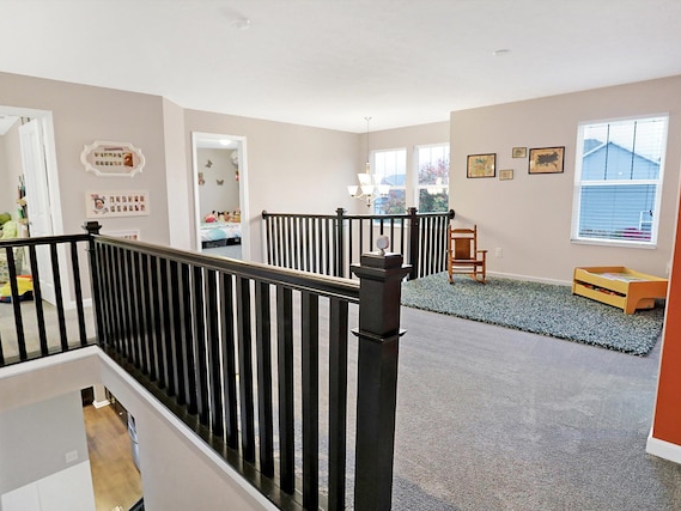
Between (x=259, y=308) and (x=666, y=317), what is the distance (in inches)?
72.2

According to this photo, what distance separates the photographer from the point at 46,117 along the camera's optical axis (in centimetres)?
382

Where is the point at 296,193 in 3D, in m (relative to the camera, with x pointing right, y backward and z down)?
(-0.76, -6.72, -1.06)

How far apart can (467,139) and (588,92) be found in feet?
5.00

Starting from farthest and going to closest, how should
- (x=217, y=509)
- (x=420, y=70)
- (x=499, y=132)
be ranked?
(x=499, y=132) > (x=420, y=70) > (x=217, y=509)

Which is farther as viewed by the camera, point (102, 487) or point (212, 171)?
point (212, 171)

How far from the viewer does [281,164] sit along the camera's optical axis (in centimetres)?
645

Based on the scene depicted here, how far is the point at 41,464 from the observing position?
3.91 m

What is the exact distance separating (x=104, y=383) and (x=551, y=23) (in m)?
4.22

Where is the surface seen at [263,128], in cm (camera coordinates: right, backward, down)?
(-120, -613, -198)

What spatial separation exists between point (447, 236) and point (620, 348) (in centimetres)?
291

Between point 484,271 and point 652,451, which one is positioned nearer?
point 652,451

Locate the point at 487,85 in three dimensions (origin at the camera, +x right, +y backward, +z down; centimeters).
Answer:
(164, -445, -190)

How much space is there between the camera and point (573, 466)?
179 centimetres

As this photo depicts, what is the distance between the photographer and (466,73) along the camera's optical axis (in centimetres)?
398

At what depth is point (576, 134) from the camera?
16.0 feet

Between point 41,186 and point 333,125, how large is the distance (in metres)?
4.28

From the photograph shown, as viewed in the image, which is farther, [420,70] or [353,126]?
[353,126]

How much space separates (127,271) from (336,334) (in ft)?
5.96

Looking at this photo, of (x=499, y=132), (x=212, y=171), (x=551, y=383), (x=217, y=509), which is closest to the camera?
(x=217, y=509)

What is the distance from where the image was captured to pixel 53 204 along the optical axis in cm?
393

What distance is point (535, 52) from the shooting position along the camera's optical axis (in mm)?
3410

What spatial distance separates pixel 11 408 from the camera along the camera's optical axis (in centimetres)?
272
